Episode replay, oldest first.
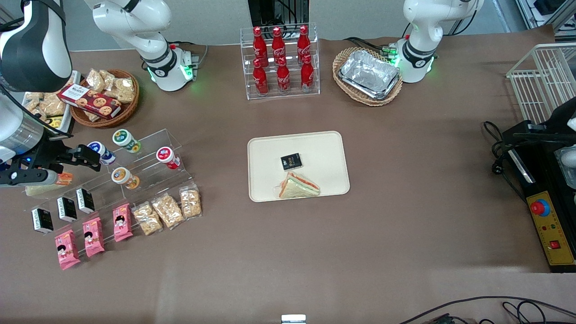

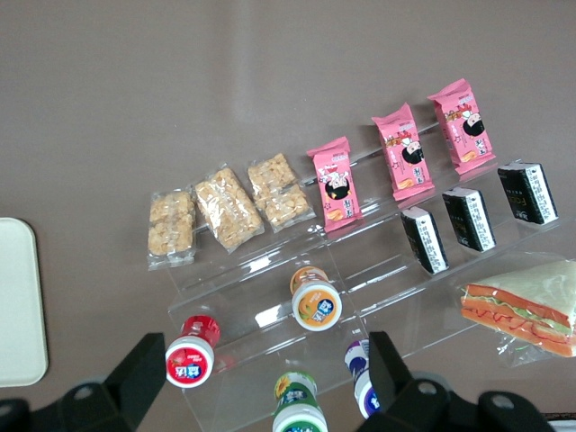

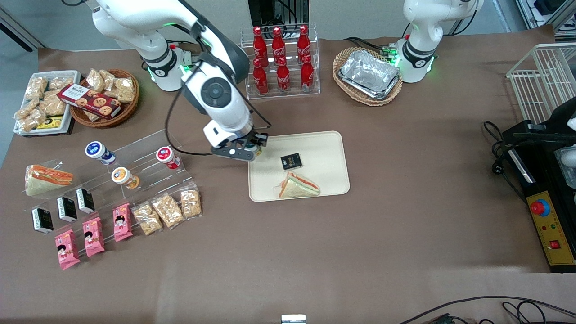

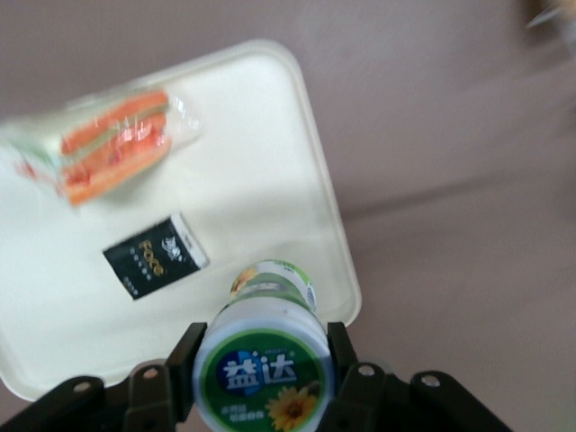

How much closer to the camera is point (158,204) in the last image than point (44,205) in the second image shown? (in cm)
20.5 centimeters
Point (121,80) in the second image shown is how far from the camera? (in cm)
Around 51.1 centimeters
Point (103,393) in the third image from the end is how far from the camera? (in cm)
Around 9.7 centimeters
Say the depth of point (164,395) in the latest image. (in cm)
Around 9.6 centimeters
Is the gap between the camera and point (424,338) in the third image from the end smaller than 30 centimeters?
No
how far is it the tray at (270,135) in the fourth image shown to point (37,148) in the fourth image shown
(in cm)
Around 16.7 centimeters
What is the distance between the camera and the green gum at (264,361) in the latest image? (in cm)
Around 12.5 centimeters
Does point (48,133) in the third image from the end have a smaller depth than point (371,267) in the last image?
No
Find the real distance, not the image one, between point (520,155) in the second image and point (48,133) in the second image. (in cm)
Around 73.2 centimeters
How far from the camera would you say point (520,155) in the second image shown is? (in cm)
Around 55.0 centimeters
